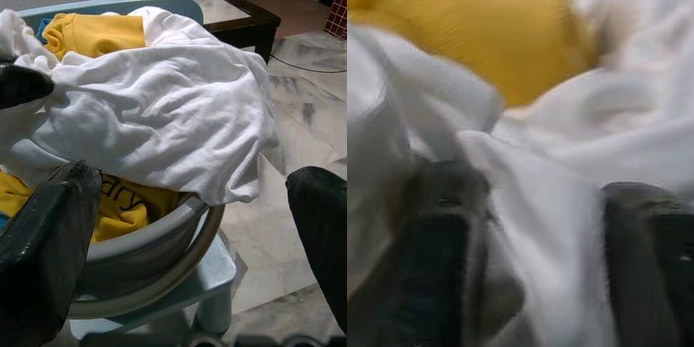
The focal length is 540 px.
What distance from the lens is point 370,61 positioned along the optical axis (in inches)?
3.51

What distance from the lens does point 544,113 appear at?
0.133 metres

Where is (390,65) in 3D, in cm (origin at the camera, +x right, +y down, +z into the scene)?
(-2.4, -2.0, 10.1)

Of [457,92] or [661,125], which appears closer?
[457,92]

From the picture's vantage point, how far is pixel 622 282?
0.266ft

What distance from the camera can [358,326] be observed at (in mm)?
63

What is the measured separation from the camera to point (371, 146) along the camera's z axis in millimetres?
84

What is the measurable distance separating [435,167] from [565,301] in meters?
0.036

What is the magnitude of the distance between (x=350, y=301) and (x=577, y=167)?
6.6 centimetres

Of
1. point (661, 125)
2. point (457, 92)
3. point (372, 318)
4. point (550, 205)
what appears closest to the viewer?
point (372, 318)

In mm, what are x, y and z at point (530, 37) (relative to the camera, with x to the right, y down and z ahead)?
(3, -37, 147)

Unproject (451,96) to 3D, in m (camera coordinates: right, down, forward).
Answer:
(-0.014, -0.016, 0.109)

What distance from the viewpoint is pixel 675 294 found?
0.216ft

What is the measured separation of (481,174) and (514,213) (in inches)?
0.49

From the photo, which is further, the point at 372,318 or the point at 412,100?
the point at 412,100

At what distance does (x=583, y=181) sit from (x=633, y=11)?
0.110 metres

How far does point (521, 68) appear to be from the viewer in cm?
14.3

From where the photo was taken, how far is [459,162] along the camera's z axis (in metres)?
0.101

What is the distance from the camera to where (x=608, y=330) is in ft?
0.263

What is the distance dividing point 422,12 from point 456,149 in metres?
0.053

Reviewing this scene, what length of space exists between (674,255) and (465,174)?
0.040 m

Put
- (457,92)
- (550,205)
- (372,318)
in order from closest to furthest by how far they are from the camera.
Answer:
(372,318) < (550,205) < (457,92)
